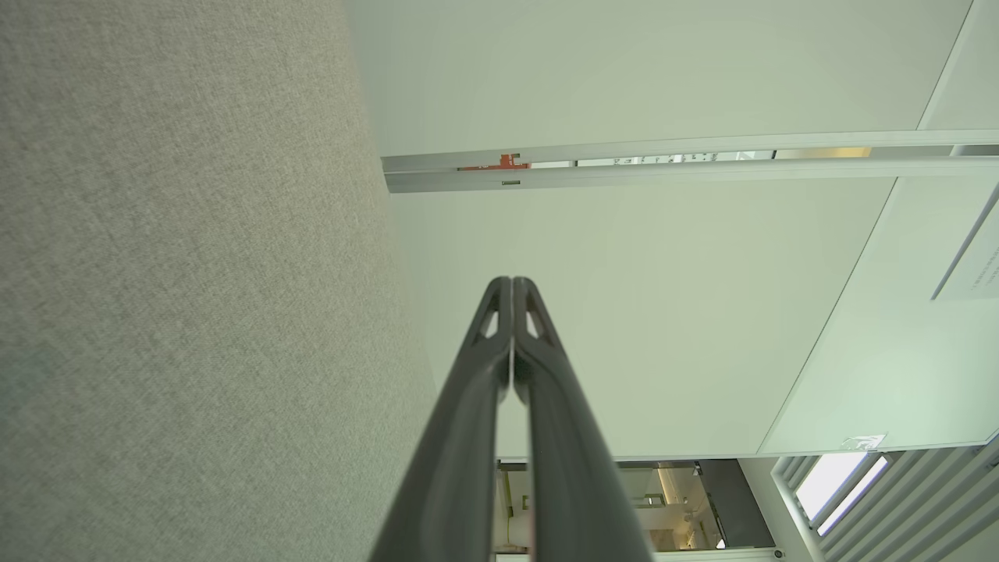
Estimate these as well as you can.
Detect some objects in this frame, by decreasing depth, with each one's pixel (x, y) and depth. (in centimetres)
white panel: [686, 316], 89.0 cm
white panel: [439, 76], 63.8 cm

